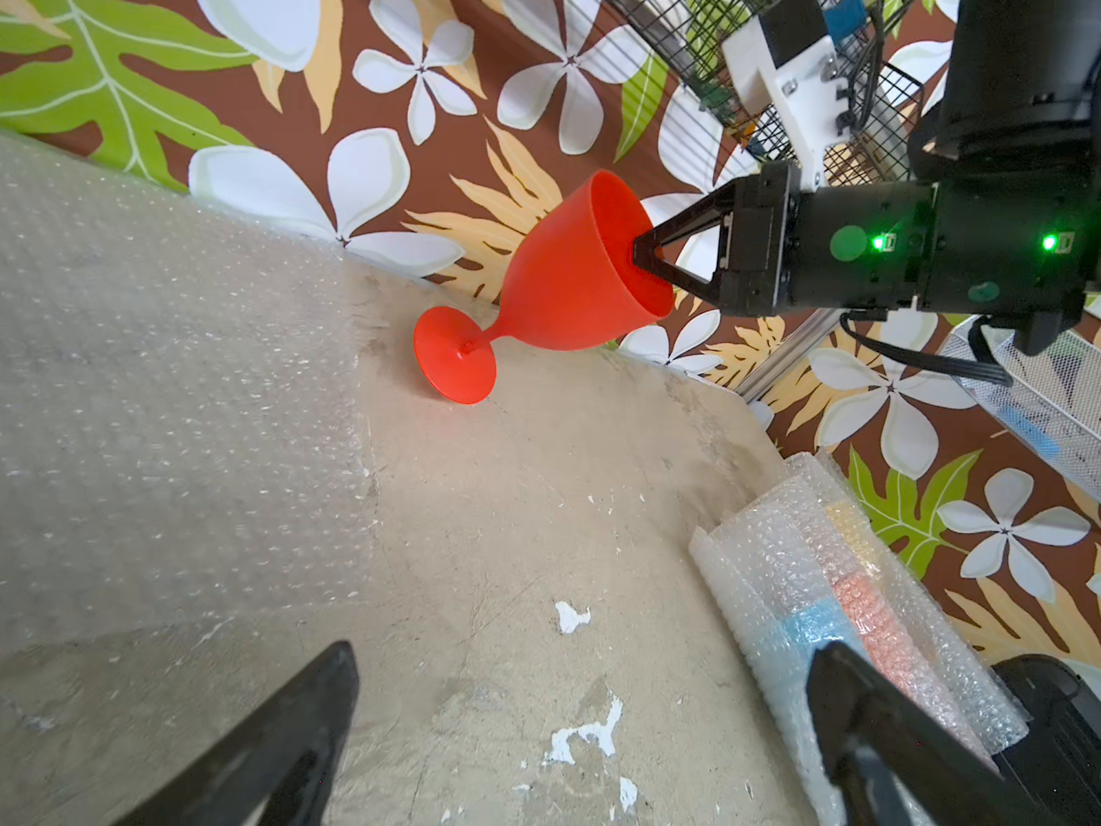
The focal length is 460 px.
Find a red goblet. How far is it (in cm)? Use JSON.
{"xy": [579, 297], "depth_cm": 26.6}
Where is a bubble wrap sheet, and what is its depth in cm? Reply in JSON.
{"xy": [147, 477], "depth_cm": 22.4}
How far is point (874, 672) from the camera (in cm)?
8.3
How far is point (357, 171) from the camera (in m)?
0.41
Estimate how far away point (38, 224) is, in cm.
26.9
